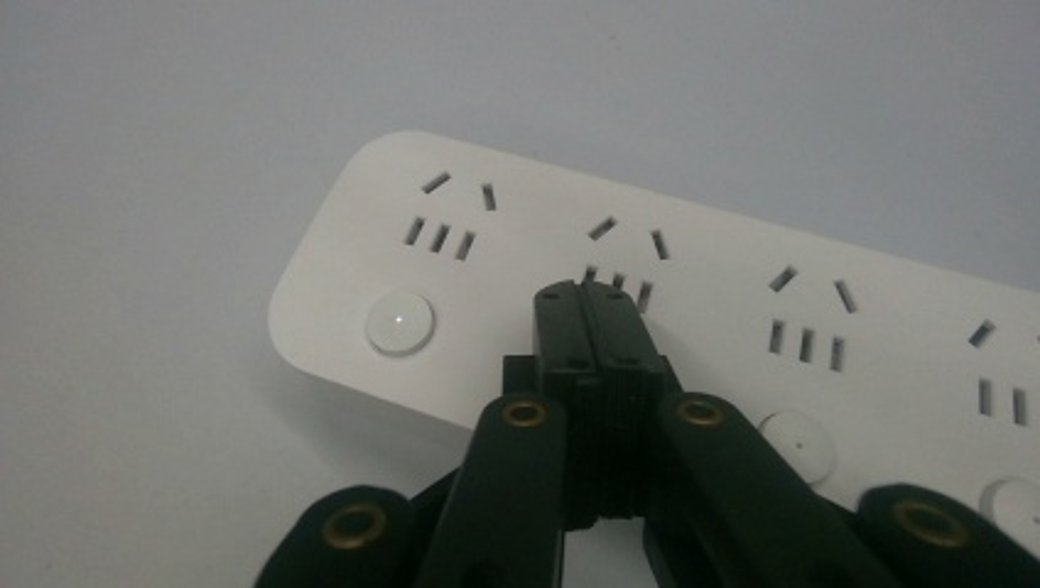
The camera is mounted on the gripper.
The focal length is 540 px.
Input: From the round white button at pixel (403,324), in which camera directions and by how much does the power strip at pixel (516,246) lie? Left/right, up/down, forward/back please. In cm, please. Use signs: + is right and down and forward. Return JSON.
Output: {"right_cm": 2.4, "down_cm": -1.7, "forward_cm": 0.9}
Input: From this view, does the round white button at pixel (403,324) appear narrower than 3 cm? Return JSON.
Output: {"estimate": true}
